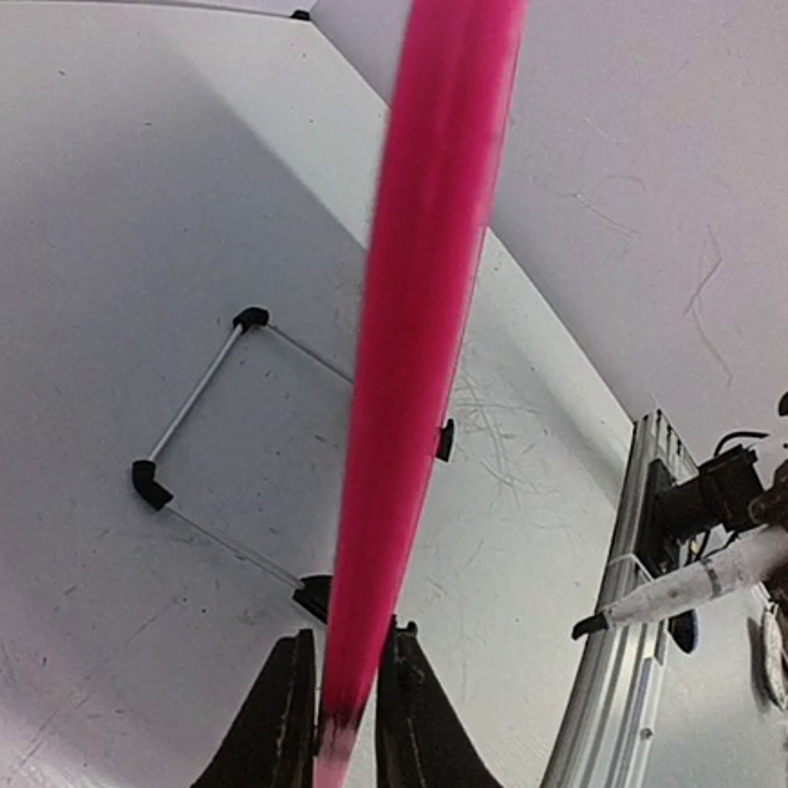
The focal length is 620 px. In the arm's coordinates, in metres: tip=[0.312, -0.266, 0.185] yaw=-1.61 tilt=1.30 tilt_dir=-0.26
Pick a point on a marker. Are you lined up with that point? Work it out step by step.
Marker: pixel (740, 566)
Where the gripper would land if lowered straight down: (66, 723)
Error right in the image: about 0.052 m
Error up in the image: about 0.008 m
Image right, in the arm's axes = (cos(yaw), sin(yaw)) = (cos(-1.61), sin(-1.61)) = (-0.039, -0.999)
Image up, in the arm's axes = (-sin(yaw), cos(yaw)) = (0.999, -0.039)
Move = error right * image right + error up * image up = 0.052 * (-0.039, -0.999) + 0.008 * (0.999, -0.039) = (0.006, -0.052) m
Target = tip + move = (0.312, -0.266) + (0.006, -0.052) = (0.318, -0.318) m
Length of the move = sqrt(0.006^2 + (-0.052)^2) = 0.052 m
Lined up (within 0.02 m)? 0.052 >= 0.02, so no
